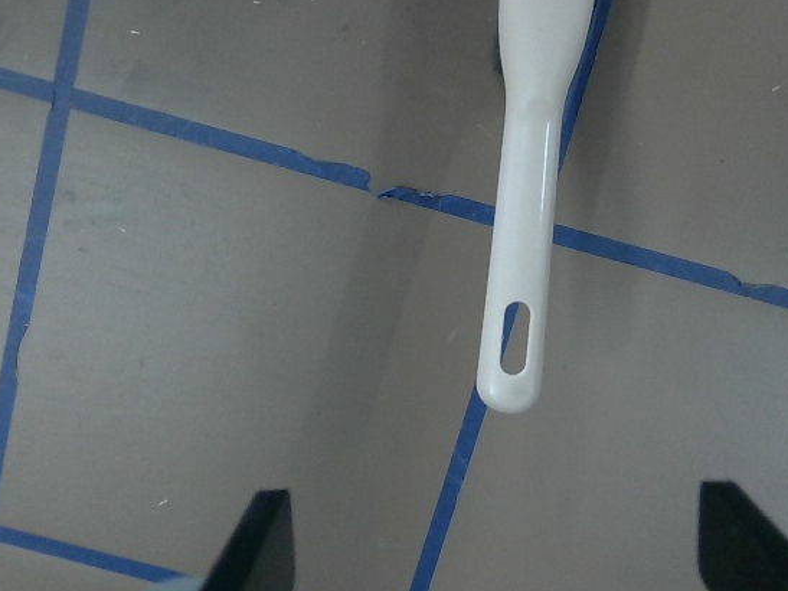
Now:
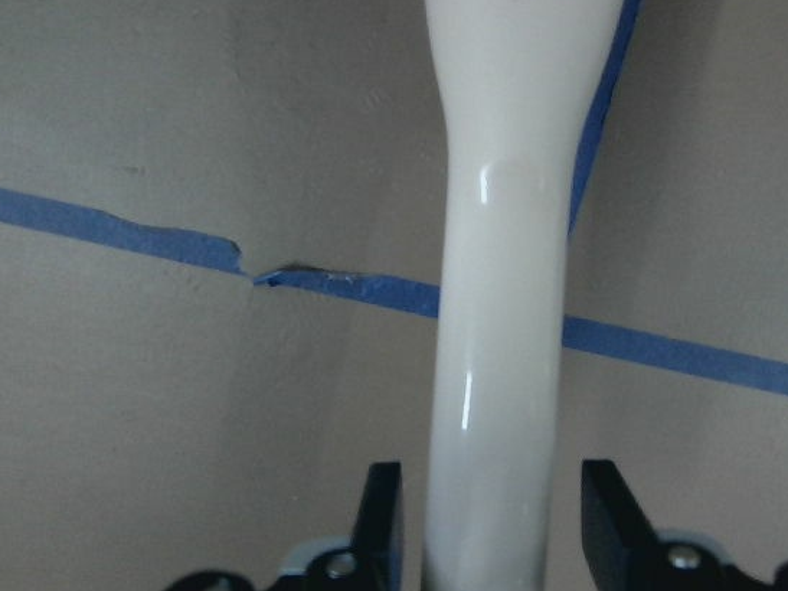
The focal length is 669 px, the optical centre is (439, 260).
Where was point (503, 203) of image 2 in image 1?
[530, 119]
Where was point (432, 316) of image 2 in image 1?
[477, 220]
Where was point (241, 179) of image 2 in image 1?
[377, 135]
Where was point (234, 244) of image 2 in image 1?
[367, 172]
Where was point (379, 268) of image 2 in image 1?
[449, 191]
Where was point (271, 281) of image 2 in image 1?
[387, 194]
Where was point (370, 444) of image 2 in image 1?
[435, 304]
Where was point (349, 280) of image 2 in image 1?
[432, 196]
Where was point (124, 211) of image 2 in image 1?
[308, 150]
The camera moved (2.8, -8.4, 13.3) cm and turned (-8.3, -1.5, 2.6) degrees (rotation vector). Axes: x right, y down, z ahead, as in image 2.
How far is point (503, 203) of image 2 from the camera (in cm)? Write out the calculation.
Match in image 1: (530, 119)
Lens distortion: small
Without the rotation = (530, 119) rotated by (8.3, 1.5, -2.6) degrees = (543, 8)
Shift in y = 8 − 203 = -195 px
Pixels from centre = 8 − 260 = -252 px
Depth = (focal length × move down − pixels from centre × move ahead) / shift = (669 × (-8.4) − (-252) × 13.3) / (-195) = (-5619.6 − (-3351.6)) / (-195) = -2268 / (-195) = 11.6 cm
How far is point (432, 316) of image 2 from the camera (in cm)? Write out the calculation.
Match in image 1: (477, 220)
Lens distortion: small
Without the rotation = (477, 220) rotated by (8.3, 1.5, -2.6) degrees = (491, 119)
Shift in y = 119 − 316 = -197 px
Pixels from centre = 119 − 260 = -141 px
Depth = (focal length × move down − pixels from centre × move ahead) / shift = (669 × (-8.4) − (-141) × 13.3) / (-197) = (-5619.6 − (-1875.3)) / (-197) = -3744.3 / (-197) = 19.0 cm
